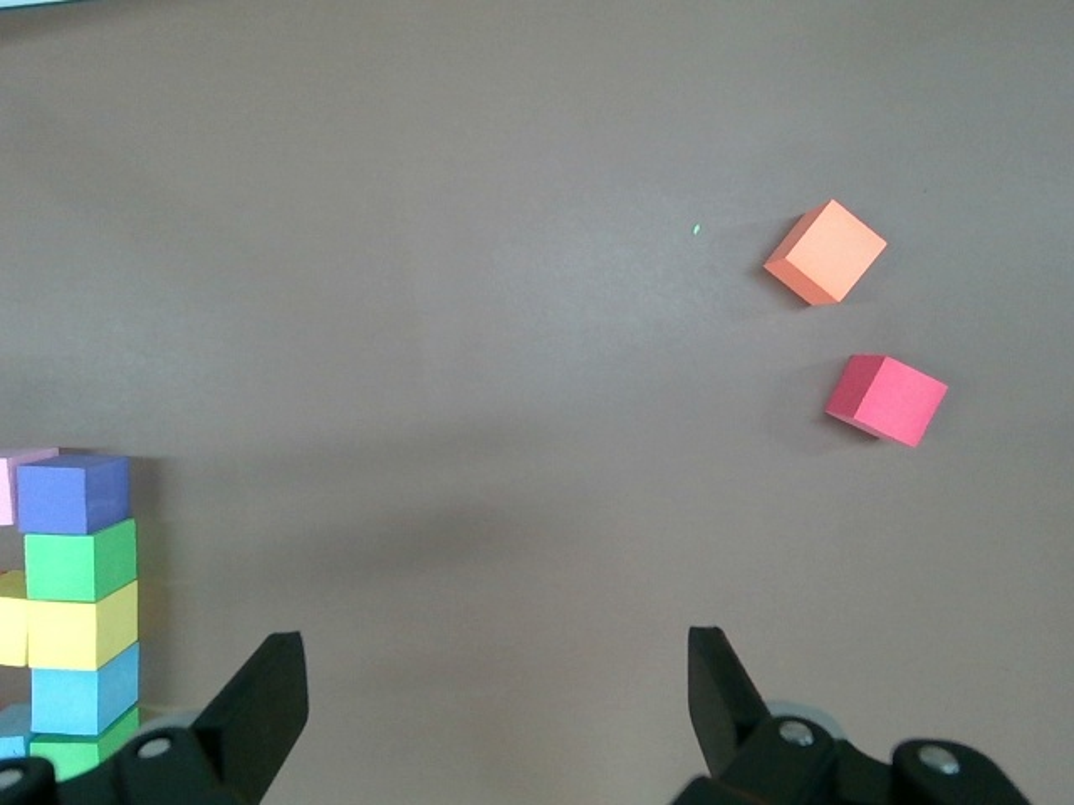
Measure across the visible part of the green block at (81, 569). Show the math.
Real span ≈ 5.8 cm
Edges: (79, 536), (84, 601)
Span in pixels = √((84 - 79)² + (601 - 536)²) = 65 px
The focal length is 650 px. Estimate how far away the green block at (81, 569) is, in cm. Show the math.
Depth = focal length × real span / span in pixels = 650 × 5.8 / 65 = 58.0 cm
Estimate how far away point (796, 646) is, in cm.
63.0
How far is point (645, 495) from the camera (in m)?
0.62
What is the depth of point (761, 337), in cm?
60.1
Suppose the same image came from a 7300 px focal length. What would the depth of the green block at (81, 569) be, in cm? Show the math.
Depth = focal length × real span / span in pixels = 7300 × 5.8 / 65 = 651.4 cm
